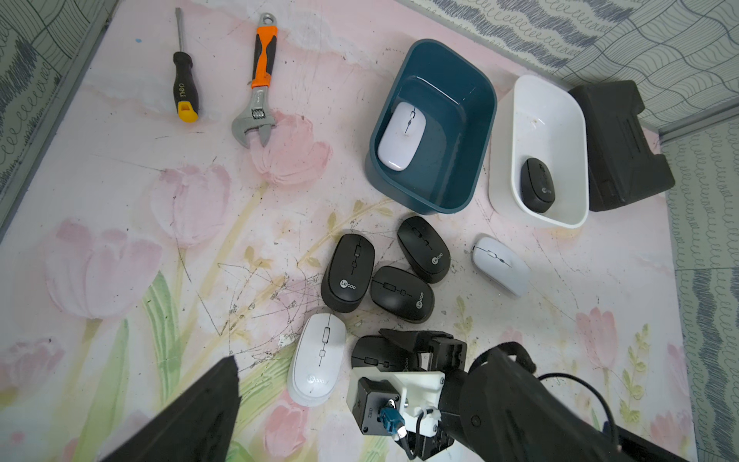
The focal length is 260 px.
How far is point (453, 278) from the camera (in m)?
0.409
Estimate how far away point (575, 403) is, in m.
0.434
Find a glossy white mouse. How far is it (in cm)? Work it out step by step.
Position in the image: (496, 260)
Edges: (475, 244), (528, 284)
Span in the image = sqrt((528 - 475)**2 + (284 - 244)**2) = 66 px
Physical span ~ 10.9 cm
Depth = focal length * physical span / span in the image = 260 * 10.9 / 66 = 42.9 cm
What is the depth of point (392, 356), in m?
0.326
